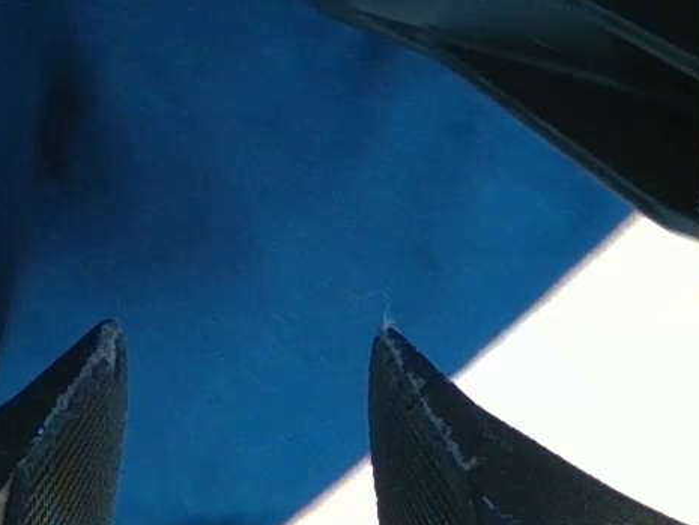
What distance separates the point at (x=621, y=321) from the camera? 0.263 meters.
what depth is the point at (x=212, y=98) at 0.167 meters.
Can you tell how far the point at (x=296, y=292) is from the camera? 0.193 meters.
